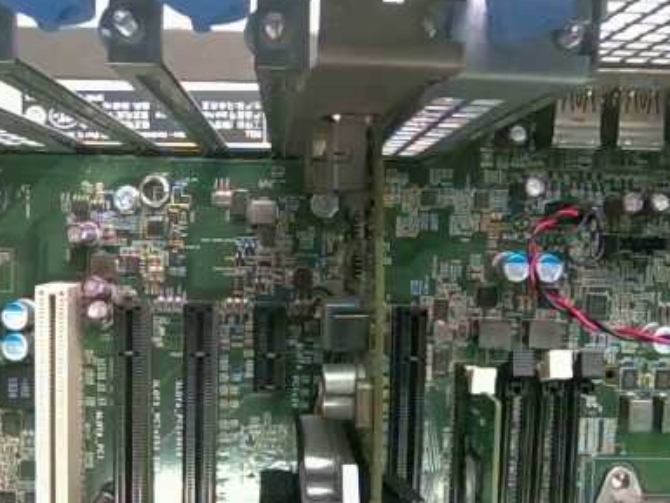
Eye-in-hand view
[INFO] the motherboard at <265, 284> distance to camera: 8 in
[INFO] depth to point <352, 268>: 8 in
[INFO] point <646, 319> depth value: 8 in
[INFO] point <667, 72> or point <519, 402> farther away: point <519, 402>
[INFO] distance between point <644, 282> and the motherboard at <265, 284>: 5 in
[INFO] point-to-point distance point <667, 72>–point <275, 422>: 6 in
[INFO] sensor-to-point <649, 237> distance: 8 in
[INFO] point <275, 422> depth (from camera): 8 in
